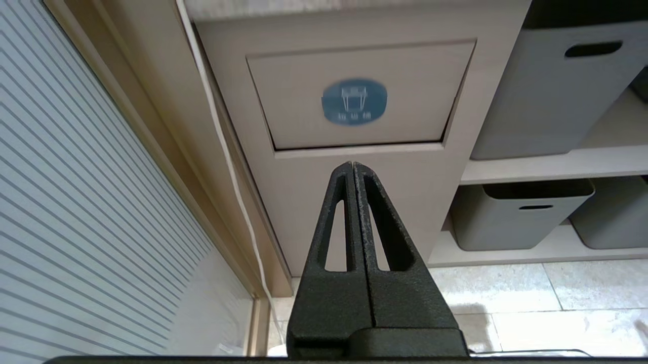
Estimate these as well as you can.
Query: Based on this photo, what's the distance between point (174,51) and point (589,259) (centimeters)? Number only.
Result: 122.3
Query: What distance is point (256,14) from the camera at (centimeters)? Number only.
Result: 35.8
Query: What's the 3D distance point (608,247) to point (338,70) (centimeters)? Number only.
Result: 102.5
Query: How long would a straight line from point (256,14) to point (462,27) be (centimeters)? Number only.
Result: 25.0
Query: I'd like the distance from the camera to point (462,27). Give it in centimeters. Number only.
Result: 40.7
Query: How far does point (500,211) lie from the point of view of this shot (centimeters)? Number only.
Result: 81.4
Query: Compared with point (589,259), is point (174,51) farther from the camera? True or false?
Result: False
